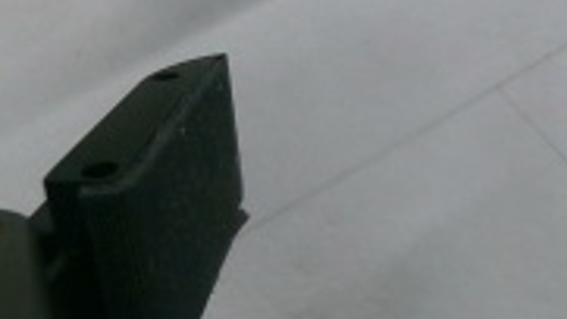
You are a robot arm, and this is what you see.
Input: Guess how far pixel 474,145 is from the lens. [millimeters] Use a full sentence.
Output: Pixel 474,145 is at a depth of 157 mm.
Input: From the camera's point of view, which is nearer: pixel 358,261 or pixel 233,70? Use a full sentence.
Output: Between pixel 358,261 and pixel 233,70, the one closer to the camera is pixel 358,261.
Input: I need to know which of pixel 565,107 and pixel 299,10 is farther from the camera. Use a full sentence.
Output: Of the pair pixel 565,107 and pixel 299,10, the one farther out is pixel 299,10.
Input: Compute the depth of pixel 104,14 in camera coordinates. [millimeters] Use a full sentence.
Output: The camera is separated from pixel 104,14 by 190 mm.
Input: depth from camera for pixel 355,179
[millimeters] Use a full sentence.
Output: Pixel 355,179 is at a depth of 156 mm.
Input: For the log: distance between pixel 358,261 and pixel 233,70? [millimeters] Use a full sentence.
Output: Going straight from pixel 358,261 to pixel 233,70 covers 61 mm.
